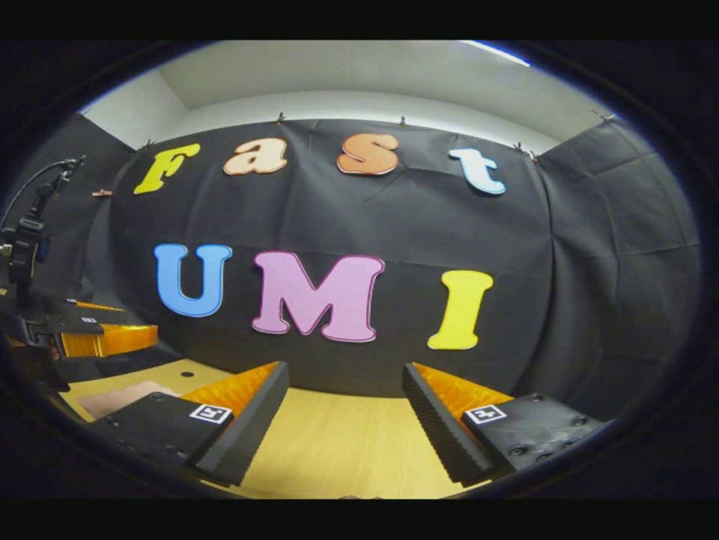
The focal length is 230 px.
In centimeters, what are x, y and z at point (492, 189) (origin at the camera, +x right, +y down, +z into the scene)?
(48.7, -34.2, 65.4)

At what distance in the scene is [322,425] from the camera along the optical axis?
49.4 cm

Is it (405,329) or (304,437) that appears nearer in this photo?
(304,437)

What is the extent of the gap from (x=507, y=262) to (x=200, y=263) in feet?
3.416

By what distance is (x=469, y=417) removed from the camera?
62 mm

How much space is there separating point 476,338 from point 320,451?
1.986 feet

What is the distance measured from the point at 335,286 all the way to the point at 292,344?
0.793 ft

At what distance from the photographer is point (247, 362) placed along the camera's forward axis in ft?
2.076

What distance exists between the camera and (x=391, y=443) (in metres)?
0.413

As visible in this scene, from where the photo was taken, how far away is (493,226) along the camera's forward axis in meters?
0.647

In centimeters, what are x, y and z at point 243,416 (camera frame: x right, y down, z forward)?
(-4.7, 6.8, 6.4)

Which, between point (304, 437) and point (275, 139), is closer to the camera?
point (304, 437)

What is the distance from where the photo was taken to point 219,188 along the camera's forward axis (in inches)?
24.82

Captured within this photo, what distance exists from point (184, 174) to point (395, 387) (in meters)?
1.228

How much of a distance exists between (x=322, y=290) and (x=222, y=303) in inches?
13.30

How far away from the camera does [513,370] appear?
64.0cm

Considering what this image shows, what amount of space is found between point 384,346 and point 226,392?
0.599 metres

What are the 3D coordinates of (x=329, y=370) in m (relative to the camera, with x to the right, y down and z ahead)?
(-0.088, 0.352, 0.635)

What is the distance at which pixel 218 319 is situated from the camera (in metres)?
0.624

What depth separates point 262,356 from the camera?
0.631 m

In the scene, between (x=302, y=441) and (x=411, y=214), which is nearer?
(x=302, y=441)
